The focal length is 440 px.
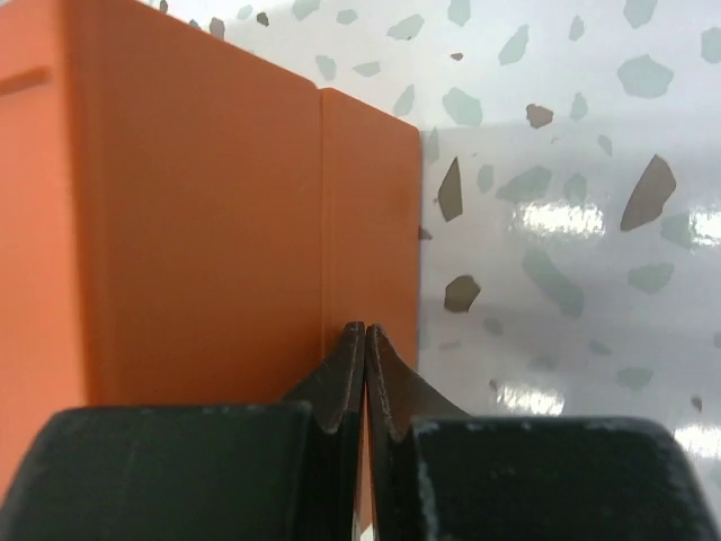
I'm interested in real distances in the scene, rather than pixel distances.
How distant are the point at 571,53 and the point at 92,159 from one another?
166 millimetres

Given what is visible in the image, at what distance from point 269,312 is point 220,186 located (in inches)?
1.43

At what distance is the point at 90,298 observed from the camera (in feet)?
0.266

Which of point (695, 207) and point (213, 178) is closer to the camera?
point (213, 178)

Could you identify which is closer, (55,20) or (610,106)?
(55,20)

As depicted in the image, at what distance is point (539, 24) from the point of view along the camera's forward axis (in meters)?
0.171

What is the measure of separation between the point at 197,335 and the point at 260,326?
20 millimetres

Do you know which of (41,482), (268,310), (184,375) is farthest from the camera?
(268,310)

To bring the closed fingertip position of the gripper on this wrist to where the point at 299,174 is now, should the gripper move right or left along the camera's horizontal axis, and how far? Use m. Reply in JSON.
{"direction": "left", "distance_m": 0.019}

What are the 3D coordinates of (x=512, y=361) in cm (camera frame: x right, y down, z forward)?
(6.1, 3.6, 18.9)

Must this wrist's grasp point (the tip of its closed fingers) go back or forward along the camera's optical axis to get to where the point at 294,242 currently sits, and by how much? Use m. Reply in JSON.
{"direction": "back", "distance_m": 0.021}

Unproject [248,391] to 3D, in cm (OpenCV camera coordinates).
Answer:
(-3.2, 3.0, 11.6)

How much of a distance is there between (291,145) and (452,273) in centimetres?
10.1

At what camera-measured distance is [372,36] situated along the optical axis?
0.208 m

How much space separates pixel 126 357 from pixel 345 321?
77 mm

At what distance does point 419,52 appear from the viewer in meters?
0.197

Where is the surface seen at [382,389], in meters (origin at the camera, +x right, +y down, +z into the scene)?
(0.003, 0.022, 0.088)

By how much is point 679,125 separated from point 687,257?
46 mm

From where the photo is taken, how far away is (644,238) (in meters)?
0.160

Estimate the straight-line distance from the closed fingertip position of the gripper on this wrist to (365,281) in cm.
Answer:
2.2

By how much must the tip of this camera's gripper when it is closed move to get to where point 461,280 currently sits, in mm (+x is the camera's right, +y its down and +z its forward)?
(42, -17, 48)

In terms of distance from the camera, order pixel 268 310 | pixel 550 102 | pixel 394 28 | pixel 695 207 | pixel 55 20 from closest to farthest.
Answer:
pixel 55 20, pixel 268 310, pixel 695 207, pixel 550 102, pixel 394 28

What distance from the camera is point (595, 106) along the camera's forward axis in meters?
0.164

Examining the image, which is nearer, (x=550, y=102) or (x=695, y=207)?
(x=695, y=207)

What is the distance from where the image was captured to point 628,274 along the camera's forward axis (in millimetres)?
164

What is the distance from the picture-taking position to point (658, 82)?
15.3cm

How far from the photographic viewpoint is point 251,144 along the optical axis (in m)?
0.112
